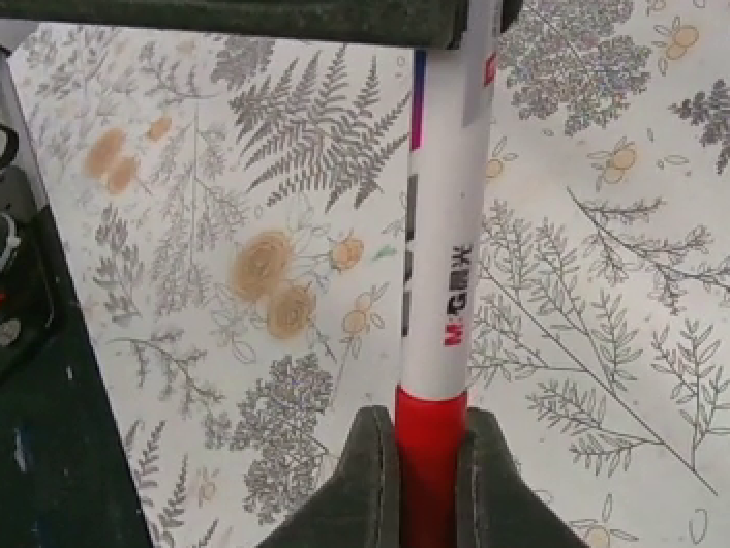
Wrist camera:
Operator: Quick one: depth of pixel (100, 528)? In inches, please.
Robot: Looking through the camera, pixel (100, 528) is about 16.0 in away.
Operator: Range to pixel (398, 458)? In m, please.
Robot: The depth of pixel (398, 458) is 0.116 m.
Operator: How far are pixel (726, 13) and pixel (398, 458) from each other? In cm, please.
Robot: Pixel (726, 13) and pixel (398, 458) are 28.1 cm apart.
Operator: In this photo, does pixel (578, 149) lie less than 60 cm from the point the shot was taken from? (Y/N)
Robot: Y
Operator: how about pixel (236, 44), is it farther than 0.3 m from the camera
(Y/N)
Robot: Y
